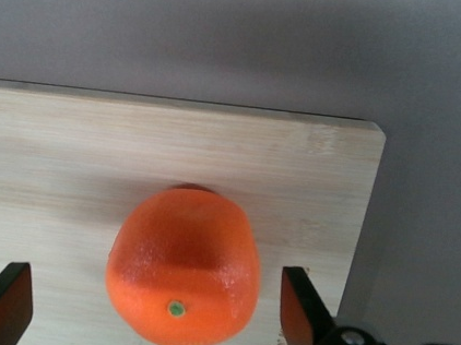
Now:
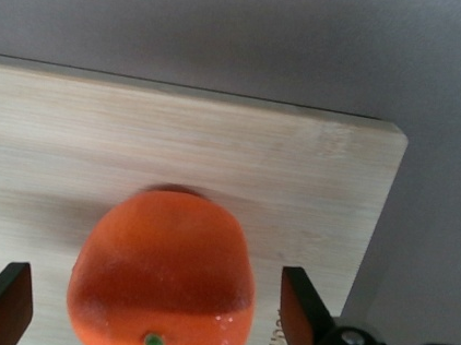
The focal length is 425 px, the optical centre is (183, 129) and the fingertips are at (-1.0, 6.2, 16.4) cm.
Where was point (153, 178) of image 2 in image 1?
[172, 179]
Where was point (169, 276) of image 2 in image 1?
[185, 255]
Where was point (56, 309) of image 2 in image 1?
[96, 296]
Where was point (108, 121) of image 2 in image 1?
[132, 133]
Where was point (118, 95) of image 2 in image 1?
[139, 111]
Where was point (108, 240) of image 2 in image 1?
[136, 230]
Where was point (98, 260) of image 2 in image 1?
[129, 246]
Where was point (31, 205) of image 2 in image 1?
[72, 206]
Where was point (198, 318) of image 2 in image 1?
[210, 288]
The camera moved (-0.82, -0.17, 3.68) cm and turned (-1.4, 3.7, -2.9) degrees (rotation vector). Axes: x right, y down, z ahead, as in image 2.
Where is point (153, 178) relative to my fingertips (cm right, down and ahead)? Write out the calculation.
Same point in image 1: (172, 179)
Lens distortion: small
Without the rotation = (172, 179) rotated by (1.4, -3.7, 2.9) degrees = (142, 167)
Disparity in x = 142 - 153 = -11 px
Pixels from centre = 142 - 183 = -41 px
Depth = (focal length * move right - pixels from centre * move ahead) / disparity = (425 * (-0.82) - (-41) * 3.68) / (-11) = (-348.5 - (-150.88)) / (-11) = -197.62 / (-11) = 18.0 cm
Right of the camera = (x - centre x) * depth / focal length = (153 - 183) * 18.0 / 425 = -1.3 cm
Down from the camera = (y - centre y) * depth / focal length = (178 - 129) * 18.0 / 425 = 2.1 cm
From the fingertips = (right, down, depth) - fingertips = (-1.3, 2.1, 18.0) - (-1.0, 6.2, 16.4) = (-0.3, -4.1, 1.6) cm
Between the fingers? no
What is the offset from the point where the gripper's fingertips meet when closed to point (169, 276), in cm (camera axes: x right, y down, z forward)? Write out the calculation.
Same point in image 1: (185, 255)
Lens distortion: small
Without the rotation = (185, 255) rotated by (1.4, -3.7, 2.9) degrees = (152, 243)
Disparity in y = 243 - 276 = -33 px
Pixels from centre = 243 - 129 = 114 px
Depth = (focal length * move down - pixels from centre * move ahead) / disparity = (425 * (-0.17) - 114 * 3.68) / (-33) = (-72.25 - 419.52) / (-33) = -491.77 / (-33) = 14.9 cm
Right of the camera = (x - centre x) * depth / focal length = (169 - 183) * 14.9 / 425 = -0.5 cm
Down from the camera = (y - centre y) * depth / focal length = (276 - 129) * 14.9 / 425 = 5.2 cm
From the fingertips = (right, down, depth) - fingertips = (-0.5, 5.2, 14.9) - (-1.0, 6.2, 16.4) = (0.5, -1.0, -1.5) cm
Between the fingers? maybe
